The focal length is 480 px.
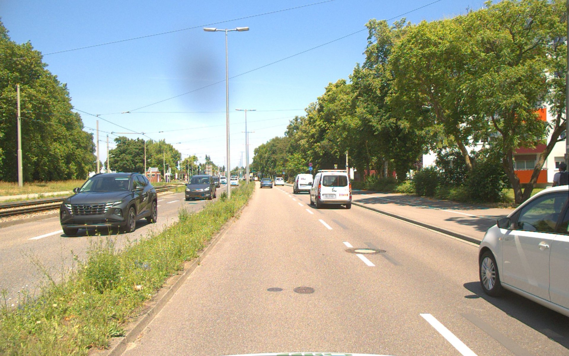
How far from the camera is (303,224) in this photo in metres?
15.8

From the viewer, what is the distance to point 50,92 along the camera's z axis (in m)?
52.5

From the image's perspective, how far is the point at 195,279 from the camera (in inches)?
280

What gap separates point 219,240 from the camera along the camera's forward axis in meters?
11.3

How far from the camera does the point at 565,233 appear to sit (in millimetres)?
4931

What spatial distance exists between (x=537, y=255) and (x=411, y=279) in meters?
2.21

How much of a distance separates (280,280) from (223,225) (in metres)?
7.02

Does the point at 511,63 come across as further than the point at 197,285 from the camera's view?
Yes

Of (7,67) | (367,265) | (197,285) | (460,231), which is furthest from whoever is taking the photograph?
(7,67)

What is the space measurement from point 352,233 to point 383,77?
25719 millimetres

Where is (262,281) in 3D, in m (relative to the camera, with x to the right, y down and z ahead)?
(-0.39, 1.51, 7.14)

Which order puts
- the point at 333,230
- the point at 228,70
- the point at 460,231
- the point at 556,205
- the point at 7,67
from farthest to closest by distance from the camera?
the point at 7,67 > the point at 228,70 > the point at 333,230 > the point at 460,231 > the point at 556,205

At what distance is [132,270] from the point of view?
6.13 metres

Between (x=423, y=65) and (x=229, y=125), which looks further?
(x=229, y=125)

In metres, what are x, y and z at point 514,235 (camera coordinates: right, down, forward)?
(2.77, 0.70, 5.87)

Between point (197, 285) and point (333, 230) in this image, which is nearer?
point (197, 285)

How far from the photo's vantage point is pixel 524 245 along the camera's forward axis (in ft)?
18.2

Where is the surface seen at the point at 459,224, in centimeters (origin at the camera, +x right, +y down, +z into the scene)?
(515, 142, 1451)

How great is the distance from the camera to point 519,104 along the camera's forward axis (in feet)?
62.6

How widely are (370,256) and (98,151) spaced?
241ft

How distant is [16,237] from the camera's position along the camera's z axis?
44.2ft

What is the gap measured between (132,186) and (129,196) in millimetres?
1820

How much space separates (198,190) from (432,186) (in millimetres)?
15823
